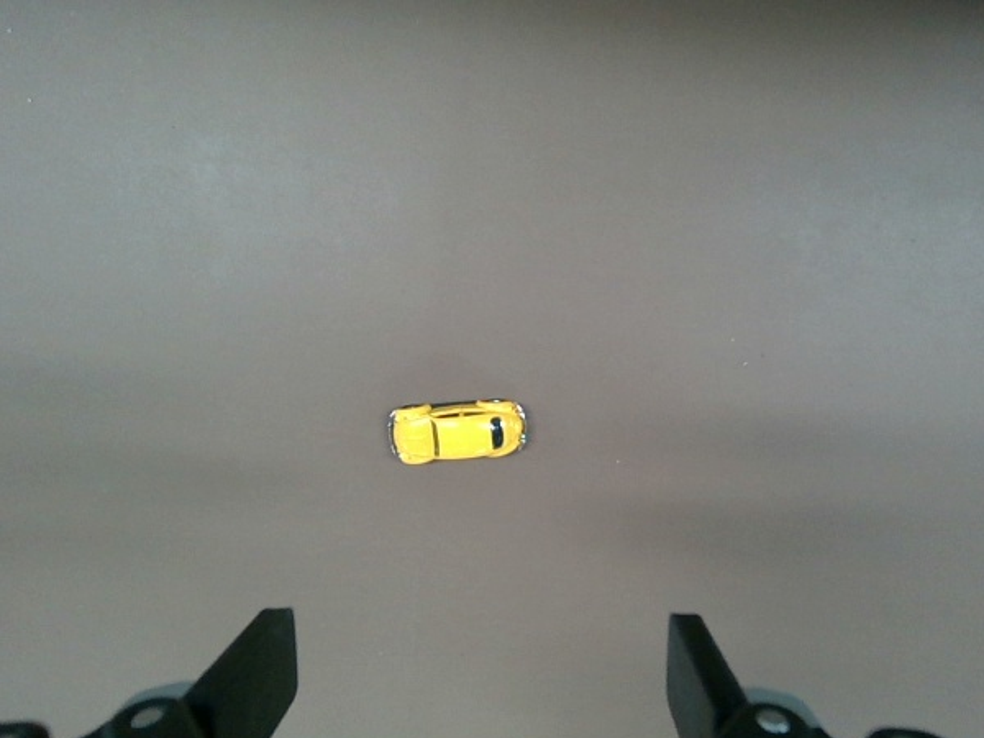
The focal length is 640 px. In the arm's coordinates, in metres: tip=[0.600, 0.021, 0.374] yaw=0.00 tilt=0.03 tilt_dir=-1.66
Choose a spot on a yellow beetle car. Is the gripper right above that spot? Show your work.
Yellow beetle car: at (486, 427)
Spot straight below the gripper: (512, 405)
Error right in the image: about -0.021 m
Error up in the image: about -0.013 m
Image right, in the arm's axes = (cos(yaw), sin(yaw)) = (cos(0.00), sin(0.00)) = (1.000, 0.000)
Image up, in the arm's axes = (-sin(yaw), cos(yaw)) = (0.000, 1.000)
Move = error right * image right + error up * image up = -0.021 * (1.000, 0.000) + (-0.013) * (0.000, 1.000) = (-0.021, -0.013) m
New position = tip + move = (0.600, 0.021) + (-0.021, -0.013) = (0.579, 0.008) m
Length of the move = sqrt((-0.021)^2 + (-0.013)^2) = 0.025 m
Lined up (within 0.02 m)? 0.025 >= 0.02, so no
